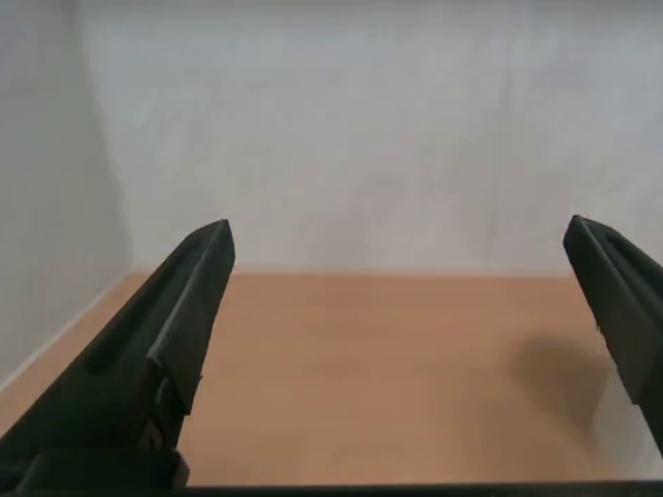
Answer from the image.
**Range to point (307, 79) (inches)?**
Somewhere near 30.5 inches.

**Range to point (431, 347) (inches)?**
Somewhere near 27.5 inches.

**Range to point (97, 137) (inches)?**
Somewhere near 31.7 inches.

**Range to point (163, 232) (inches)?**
Somewhere near 35.8 inches.

